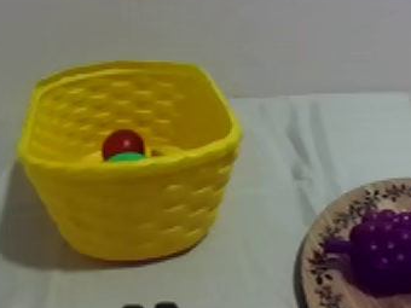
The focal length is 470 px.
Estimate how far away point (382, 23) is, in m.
0.63
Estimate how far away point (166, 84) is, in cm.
54.0
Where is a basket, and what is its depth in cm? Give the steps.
Location: (130, 206)
Opposite edges: (20, 161), (234, 161)
Span in the image = 234 − 20 = 214 px
True span ≈ 17.6 cm
Distance = focal length × true span ÷ span in the image = 470 × 17.6 ÷ 214 = 38.7 cm
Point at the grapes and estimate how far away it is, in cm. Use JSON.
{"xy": [399, 249], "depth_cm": 34.1}
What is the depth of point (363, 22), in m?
0.63
